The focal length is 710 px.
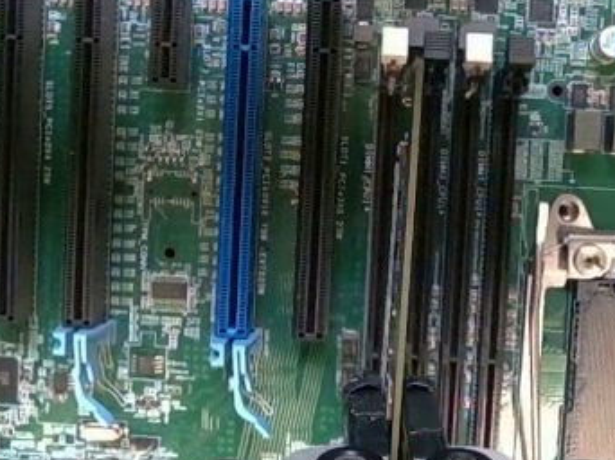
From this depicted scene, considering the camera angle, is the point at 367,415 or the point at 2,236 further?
the point at 2,236

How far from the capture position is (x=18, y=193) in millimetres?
189

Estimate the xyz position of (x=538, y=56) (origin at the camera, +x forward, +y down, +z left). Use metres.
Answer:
(0.185, -0.046, -0.062)

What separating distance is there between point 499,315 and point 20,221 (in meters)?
0.13

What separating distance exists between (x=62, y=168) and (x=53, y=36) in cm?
3.6

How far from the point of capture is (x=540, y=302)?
7.33 inches

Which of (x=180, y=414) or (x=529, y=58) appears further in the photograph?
(x=180, y=414)

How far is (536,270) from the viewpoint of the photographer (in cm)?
18.5

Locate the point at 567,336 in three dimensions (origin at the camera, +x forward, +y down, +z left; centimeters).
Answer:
(18.8, 2.9, -7.0)

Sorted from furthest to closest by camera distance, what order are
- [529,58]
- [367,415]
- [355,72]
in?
[355,72], [529,58], [367,415]

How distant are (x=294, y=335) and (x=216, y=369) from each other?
25mm

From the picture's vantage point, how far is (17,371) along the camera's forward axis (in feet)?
0.65

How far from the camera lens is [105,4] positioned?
18.2cm

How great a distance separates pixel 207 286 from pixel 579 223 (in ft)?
0.33

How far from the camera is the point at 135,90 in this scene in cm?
19.2

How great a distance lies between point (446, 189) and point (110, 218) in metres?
0.09

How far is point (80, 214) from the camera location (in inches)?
7.34

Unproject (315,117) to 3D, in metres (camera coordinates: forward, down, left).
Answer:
(0.184, -0.029, -0.002)

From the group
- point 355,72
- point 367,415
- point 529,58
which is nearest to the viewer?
point 367,415

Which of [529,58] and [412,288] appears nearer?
[529,58]

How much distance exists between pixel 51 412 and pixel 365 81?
0.412ft

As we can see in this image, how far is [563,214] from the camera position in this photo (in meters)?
0.19

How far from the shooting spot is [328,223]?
0.615 feet
